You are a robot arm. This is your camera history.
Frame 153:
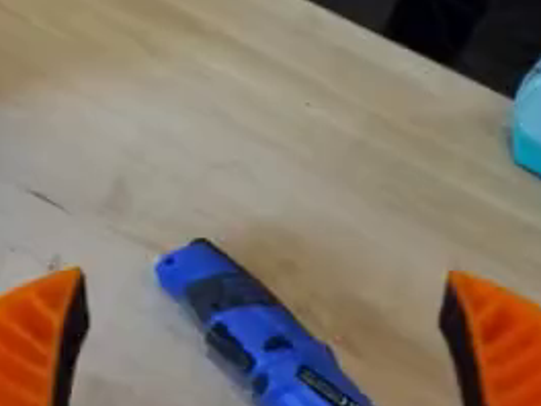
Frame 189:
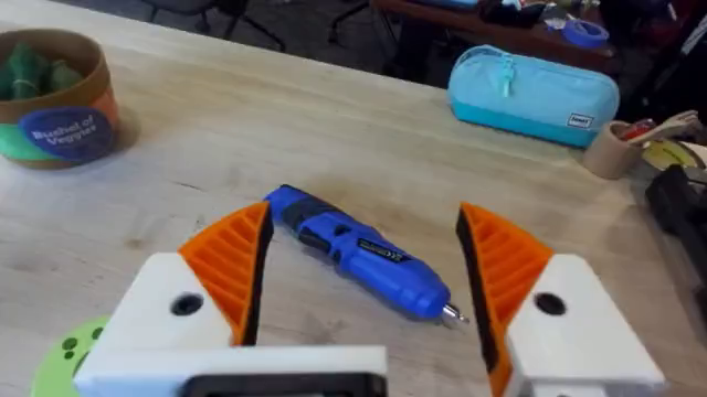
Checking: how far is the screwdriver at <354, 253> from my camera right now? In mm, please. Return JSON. {"result_mm": 383}
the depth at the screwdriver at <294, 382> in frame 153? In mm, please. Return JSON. {"result_mm": 426}
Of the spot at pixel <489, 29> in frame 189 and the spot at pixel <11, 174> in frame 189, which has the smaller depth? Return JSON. {"result": "spot at pixel <11, 174> in frame 189"}
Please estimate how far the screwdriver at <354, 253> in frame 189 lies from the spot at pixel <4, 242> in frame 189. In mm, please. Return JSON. {"result_mm": 336}
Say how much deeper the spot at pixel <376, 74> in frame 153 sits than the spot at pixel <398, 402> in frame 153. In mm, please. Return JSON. {"result_mm": 158}
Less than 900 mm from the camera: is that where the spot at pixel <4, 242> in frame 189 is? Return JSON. {"result": true}
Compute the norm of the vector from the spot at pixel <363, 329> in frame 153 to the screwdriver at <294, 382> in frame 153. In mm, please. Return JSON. {"result_mm": 96}
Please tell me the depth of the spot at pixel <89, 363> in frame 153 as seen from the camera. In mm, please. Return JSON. {"result_mm": 441}
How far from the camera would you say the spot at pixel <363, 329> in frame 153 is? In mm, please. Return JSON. {"result_mm": 506}
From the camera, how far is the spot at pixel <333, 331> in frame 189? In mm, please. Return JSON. {"result_mm": 420}
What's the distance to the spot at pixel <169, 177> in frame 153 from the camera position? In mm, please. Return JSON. {"result_mm": 529}
